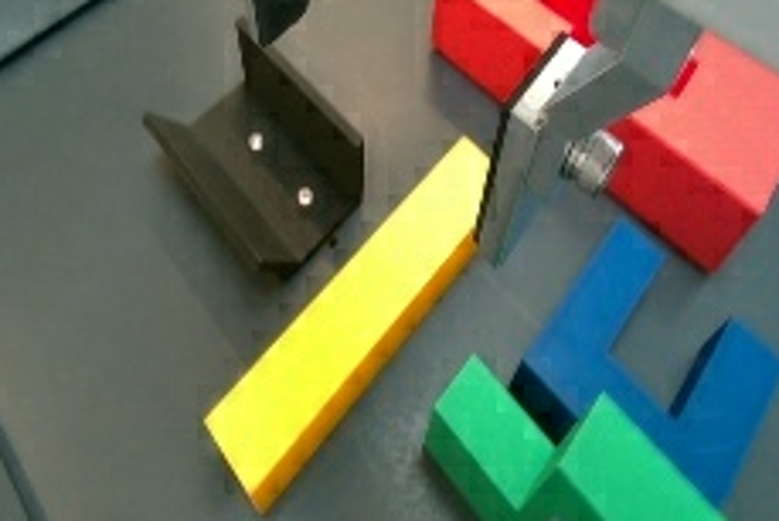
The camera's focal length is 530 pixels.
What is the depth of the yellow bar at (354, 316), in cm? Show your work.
True size ≈ 4.8 cm
Edge pixels: (324, 291), (395, 350)
Size in the image = √((395 - 324)² + (350 - 291)²) = 92 px
Depth = focal length · true size / size in the image = 530 · 4.8 / 92 = 27.7 cm
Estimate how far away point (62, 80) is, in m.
0.409
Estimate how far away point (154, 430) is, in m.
0.294
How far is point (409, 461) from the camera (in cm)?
28.6
